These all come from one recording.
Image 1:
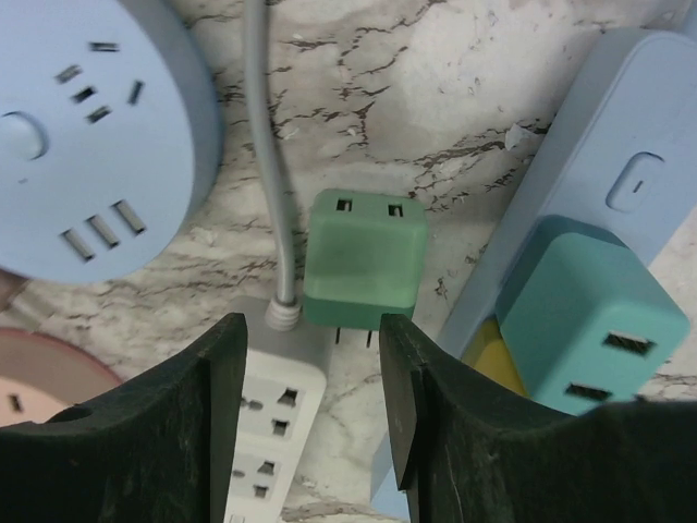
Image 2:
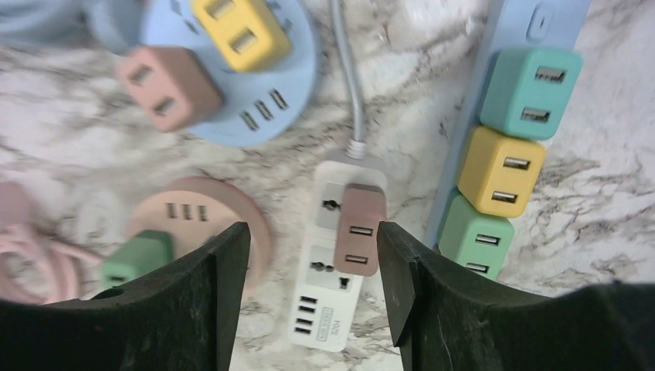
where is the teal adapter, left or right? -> left
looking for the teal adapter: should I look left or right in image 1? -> right
